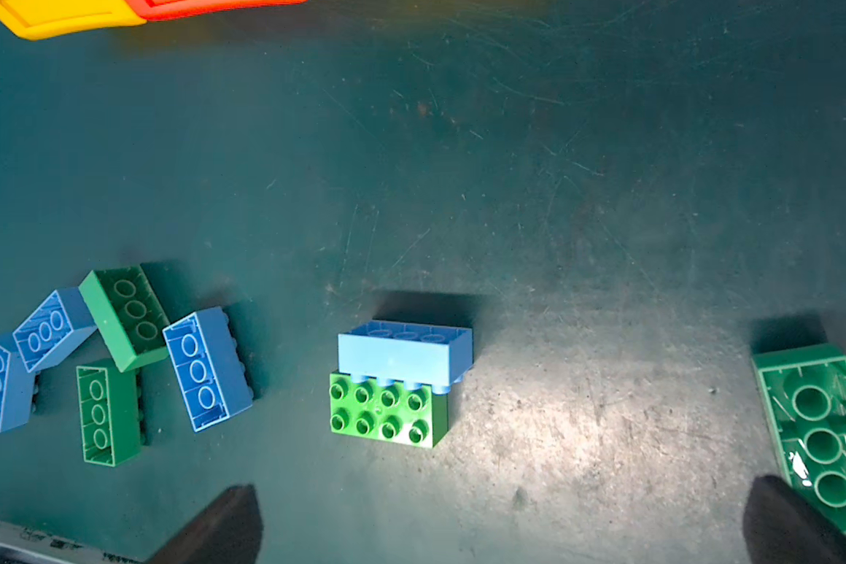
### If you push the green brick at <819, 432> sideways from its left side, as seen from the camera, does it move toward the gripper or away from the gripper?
Away from the gripper

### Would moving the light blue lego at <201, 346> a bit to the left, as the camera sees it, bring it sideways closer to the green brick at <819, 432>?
No

